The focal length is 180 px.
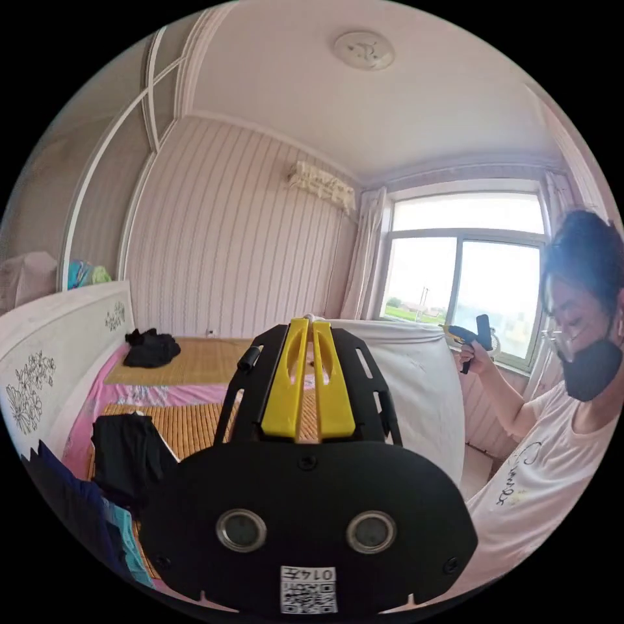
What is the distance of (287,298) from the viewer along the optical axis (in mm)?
2102

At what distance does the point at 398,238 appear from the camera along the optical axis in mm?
2210

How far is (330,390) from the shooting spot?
0.074 m

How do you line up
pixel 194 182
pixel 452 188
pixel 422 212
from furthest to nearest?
pixel 422 212
pixel 452 188
pixel 194 182

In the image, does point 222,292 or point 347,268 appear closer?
point 222,292

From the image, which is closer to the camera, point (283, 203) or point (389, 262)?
point (283, 203)

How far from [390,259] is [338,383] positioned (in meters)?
2.568

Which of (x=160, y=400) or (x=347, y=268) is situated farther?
(x=347, y=268)

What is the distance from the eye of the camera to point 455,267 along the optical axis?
1.596m

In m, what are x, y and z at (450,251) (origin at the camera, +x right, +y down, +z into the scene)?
(1.559, -0.758, 1.668)

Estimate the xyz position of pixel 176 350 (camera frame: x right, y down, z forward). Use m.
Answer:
(-1.084, 0.254, 1.183)

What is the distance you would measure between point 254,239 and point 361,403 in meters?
1.947

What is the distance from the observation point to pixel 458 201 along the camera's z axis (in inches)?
61.27

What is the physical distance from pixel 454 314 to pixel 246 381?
2.141 metres

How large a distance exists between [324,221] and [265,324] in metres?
1.454

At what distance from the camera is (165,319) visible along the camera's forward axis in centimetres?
139.7

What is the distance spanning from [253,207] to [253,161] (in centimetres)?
54.6

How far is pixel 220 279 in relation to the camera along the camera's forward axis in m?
1.623

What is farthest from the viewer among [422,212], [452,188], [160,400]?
[422,212]

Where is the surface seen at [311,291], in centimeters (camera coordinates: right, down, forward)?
(-3.5, -33.3, 226.3)

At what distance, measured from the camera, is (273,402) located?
6.8 centimetres

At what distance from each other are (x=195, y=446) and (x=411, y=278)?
2471 millimetres

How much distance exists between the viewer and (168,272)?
1326 mm
